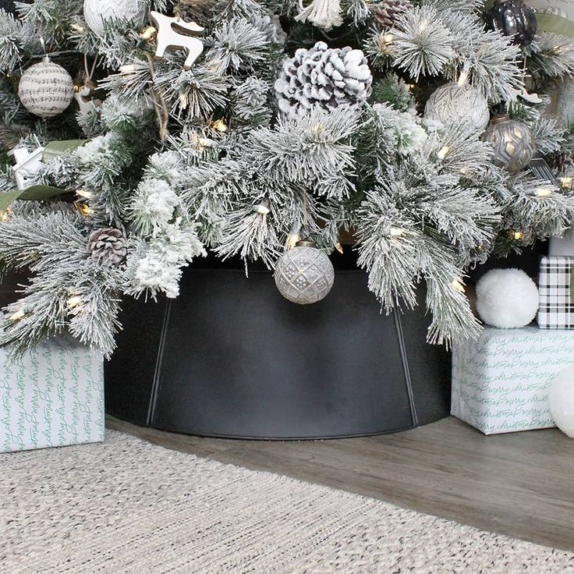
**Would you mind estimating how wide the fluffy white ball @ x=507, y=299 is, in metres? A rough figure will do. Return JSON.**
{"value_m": 0.11}

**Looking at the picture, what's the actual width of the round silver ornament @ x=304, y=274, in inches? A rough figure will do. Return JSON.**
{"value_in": 3}

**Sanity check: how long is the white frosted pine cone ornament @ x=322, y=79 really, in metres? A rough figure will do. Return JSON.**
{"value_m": 0.15}

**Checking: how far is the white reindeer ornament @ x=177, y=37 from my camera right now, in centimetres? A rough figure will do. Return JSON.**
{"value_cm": 158}

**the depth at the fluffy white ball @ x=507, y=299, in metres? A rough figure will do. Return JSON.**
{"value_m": 1.83}

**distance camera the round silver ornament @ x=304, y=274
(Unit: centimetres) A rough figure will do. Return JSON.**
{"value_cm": 155}

